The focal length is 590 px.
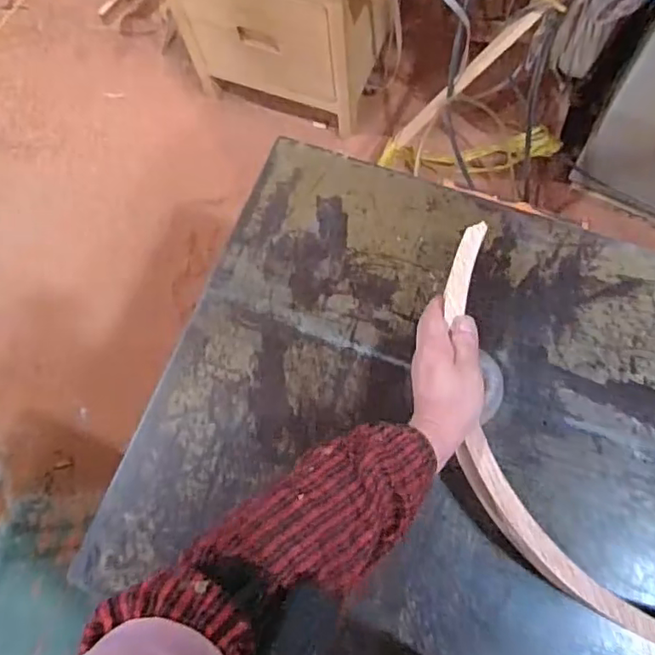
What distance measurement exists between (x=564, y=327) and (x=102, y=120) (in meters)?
1.573

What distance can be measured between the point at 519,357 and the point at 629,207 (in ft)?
3.521

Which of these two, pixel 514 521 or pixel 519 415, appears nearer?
pixel 514 521

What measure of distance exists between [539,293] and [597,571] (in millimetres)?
294

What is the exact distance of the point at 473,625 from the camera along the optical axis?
590 mm

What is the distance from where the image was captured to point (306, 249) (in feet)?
2.372

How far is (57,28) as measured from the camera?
1868mm

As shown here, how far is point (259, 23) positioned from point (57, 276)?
34.03 inches

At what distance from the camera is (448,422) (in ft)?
1.704

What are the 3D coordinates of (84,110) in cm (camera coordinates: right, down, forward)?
(-72.1, -65.3, 178.7)

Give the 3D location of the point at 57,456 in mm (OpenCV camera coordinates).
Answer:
(-667, 319, 1520)

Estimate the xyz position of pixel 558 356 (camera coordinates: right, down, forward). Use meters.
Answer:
(0.259, 0.032, 0.646)

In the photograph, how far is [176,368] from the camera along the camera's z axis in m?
0.698

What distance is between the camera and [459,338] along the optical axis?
21.97 inches

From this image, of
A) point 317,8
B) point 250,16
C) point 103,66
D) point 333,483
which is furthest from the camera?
point 103,66

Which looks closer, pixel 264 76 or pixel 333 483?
pixel 333 483

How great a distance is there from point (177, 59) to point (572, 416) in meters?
1.593

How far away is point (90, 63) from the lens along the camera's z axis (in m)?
1.822

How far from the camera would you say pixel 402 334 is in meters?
0.672

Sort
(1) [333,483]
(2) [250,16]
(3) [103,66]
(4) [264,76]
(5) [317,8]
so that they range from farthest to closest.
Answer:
(3) [103,66]
(4) [264,76]
(2) [250,16]
(5) [317,8]
(1) [333,483]

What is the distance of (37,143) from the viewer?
1774 mm

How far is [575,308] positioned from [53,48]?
1.858 meters

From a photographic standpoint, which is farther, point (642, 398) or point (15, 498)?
point (15, 498)
